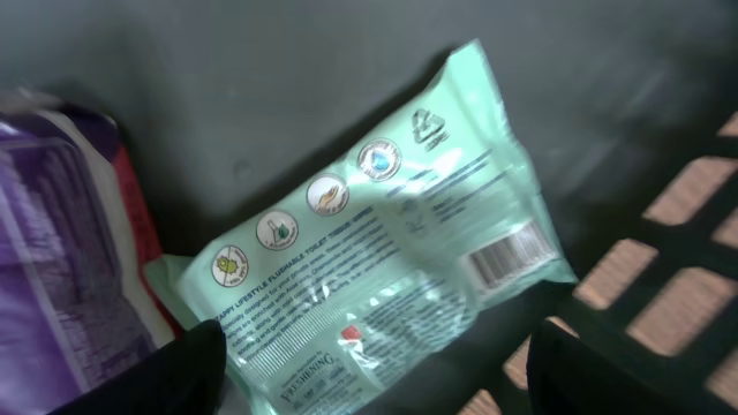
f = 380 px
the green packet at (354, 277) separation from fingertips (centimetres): 2.8
